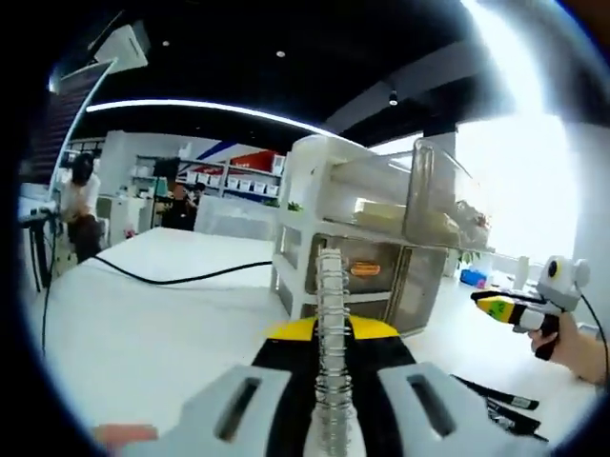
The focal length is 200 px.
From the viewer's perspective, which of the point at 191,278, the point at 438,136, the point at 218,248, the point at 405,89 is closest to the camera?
the point at 191,278

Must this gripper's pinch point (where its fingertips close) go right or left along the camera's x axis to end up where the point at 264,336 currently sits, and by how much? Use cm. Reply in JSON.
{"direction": "left", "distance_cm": 7.1}

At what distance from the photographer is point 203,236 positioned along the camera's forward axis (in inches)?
28.15

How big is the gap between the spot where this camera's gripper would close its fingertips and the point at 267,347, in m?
0.05

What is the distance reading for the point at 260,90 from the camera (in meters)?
2.63

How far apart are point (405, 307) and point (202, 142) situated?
17.943 ft

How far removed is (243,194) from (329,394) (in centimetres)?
510.8

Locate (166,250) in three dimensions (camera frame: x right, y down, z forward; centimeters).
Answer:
(-42.1, 4.4, 41.0)

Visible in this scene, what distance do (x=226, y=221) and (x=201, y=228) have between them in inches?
5.10

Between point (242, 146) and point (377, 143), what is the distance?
3.31 metres

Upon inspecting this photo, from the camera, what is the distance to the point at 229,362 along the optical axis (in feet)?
0.50

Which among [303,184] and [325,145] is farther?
[303,184]

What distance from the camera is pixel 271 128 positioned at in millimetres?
4085

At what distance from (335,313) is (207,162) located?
17.386 ft

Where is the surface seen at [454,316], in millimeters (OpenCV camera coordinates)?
(280, 179, 345)

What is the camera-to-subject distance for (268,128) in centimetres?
410.3

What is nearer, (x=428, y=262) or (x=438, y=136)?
(x=428, y=262)

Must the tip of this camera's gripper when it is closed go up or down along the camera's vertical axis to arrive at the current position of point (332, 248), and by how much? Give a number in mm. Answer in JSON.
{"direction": "up", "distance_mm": 38}

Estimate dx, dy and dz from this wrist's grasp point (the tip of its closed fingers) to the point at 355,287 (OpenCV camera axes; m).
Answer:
(0.035, 0.006, 0.083)

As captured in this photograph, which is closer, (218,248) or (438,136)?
(218,248)

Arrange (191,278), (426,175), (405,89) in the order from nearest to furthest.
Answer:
(426,175)
(191,278)
(405,89)

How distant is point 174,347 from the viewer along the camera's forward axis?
13.7 cm

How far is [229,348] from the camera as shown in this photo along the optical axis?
17.1 cm

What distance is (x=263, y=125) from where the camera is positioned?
12.969 ft

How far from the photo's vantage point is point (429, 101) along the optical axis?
208.3 centimetres

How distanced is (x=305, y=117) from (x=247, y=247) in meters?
3.66

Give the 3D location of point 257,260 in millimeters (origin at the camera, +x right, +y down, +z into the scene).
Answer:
(-195, 75, 558)
